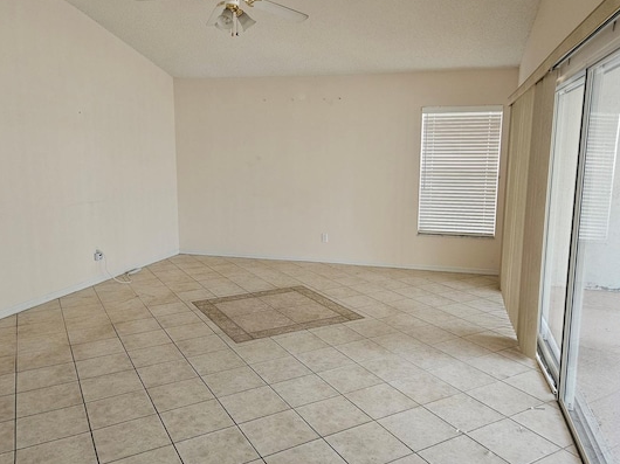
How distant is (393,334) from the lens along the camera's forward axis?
356 centimetres

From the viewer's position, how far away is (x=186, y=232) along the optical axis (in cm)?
676

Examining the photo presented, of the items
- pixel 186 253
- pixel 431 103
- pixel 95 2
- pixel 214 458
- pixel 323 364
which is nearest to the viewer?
pixel 214 458

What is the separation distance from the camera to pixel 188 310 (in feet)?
13.7

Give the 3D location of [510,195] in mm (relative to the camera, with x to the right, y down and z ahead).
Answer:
(1917, -346, 4007)

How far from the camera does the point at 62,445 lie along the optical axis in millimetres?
2187

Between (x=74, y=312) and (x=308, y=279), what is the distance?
2498 millimetres

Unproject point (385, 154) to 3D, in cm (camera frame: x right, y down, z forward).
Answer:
(102, -104, 570)

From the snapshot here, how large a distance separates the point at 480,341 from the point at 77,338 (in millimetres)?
3207

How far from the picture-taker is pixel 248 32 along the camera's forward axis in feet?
15.3

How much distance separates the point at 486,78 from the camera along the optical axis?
516 centimetres

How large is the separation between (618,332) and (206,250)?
17.5 ft

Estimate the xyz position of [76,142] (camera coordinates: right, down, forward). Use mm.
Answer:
(-2455, -952, 4635)

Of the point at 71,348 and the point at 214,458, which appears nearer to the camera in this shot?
the point at 214,458

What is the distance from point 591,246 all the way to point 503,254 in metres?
1.25

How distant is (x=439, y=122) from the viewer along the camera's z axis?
5438 millimetres

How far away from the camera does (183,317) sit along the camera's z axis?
3.99 metres

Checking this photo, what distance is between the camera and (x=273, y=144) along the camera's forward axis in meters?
6.19

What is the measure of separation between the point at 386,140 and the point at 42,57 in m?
3.89

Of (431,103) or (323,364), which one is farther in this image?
(431,103)

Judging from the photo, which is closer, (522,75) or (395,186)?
(522,75)

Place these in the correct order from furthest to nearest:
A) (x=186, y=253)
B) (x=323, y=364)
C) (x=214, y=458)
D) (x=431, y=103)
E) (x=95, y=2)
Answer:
1. (x=186, y=253)
2. (x=431, y=103)
3. (x=95, y=2)
4. (x=323, y=364)
5. (x=214, y=458)

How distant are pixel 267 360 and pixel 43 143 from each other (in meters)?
3.06
